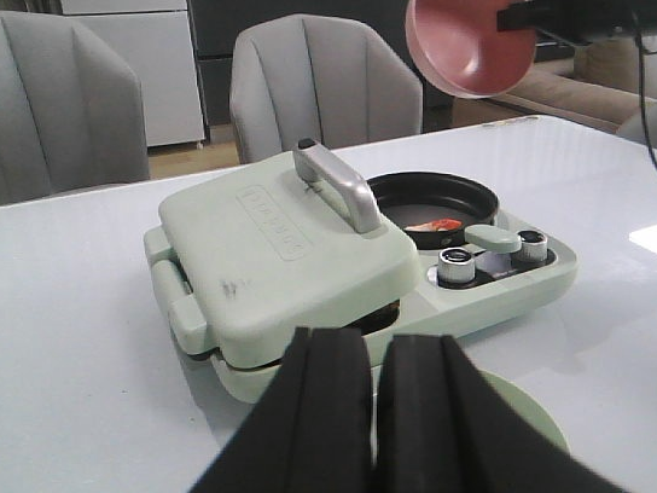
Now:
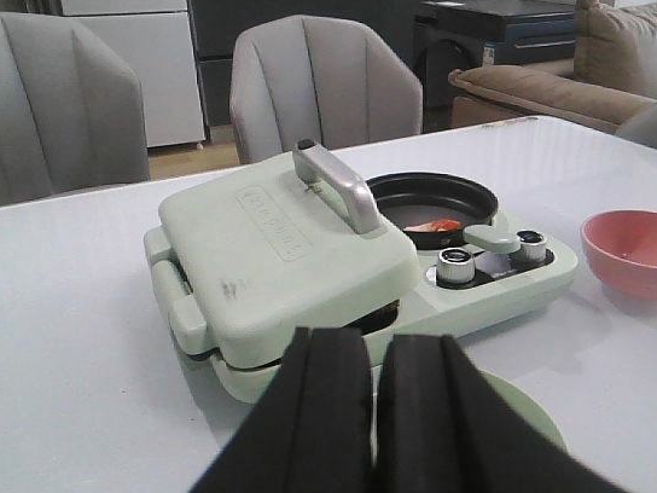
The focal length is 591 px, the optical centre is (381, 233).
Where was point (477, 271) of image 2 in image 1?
[478, 271]
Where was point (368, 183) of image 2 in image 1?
[369, 182]
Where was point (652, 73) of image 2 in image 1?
[652, 72]
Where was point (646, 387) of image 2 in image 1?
[647, 387]
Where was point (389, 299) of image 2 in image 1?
[390, 298]
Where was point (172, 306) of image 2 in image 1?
[172, 306]
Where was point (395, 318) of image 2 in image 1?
[396, 318]
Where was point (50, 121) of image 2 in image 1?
[49, 120]
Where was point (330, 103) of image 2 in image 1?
[330, 102]
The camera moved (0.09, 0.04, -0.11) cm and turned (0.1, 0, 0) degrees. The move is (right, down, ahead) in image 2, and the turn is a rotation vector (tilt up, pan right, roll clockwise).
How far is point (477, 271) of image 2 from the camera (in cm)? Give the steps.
Same point in image 1: (478, 271)
Lens distortion: small
Corrected for the turn = (478, 271) rotated by (-0.1, 0, 0) degrees = (478, 272)
Parallax in x = 478 - 477 = 1 px, too small to triangulate
Estimated depth ≈ 54.3 cm
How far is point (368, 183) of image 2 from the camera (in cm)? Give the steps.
Same point in image 1: (369, 182)
Lens distortion: small
Corrected for the turn = (369, 182) rotated by (-0.1, 0, 0) degrees = (369, 183)
Parallax in x = 369 - 368 = 1 px, too small to triangulate
Estimated depth ≈ 69.9 cm
